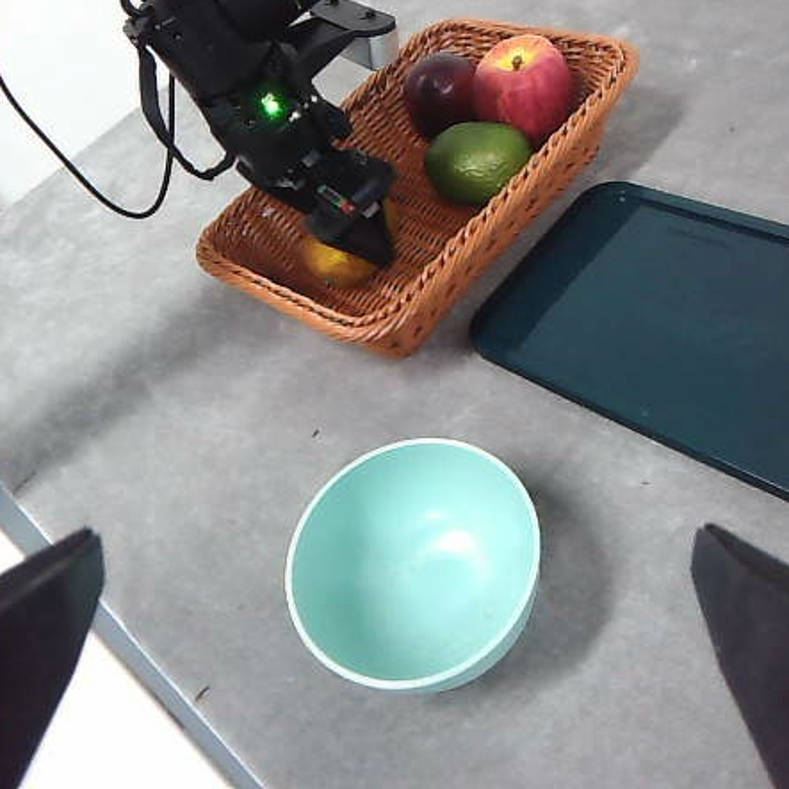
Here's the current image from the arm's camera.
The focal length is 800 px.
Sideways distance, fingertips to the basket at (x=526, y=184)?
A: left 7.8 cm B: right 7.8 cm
B
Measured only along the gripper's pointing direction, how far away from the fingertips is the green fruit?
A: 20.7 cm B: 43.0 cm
B
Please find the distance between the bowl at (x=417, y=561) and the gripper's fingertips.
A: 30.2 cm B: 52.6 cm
A
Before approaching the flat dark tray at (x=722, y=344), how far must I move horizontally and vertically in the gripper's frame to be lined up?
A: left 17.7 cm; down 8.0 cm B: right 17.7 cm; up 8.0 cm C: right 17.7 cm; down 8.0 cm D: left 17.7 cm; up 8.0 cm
C
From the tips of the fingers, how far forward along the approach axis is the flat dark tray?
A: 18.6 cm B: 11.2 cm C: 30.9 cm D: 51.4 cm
C
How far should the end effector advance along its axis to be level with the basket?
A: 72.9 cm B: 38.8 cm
B
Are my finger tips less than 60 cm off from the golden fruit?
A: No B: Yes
B
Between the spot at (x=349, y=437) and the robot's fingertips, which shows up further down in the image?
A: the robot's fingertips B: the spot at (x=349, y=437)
A
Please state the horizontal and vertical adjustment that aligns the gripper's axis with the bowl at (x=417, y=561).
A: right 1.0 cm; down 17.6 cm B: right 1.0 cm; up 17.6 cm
A
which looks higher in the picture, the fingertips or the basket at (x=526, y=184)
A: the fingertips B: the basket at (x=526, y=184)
B
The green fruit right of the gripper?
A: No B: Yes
B
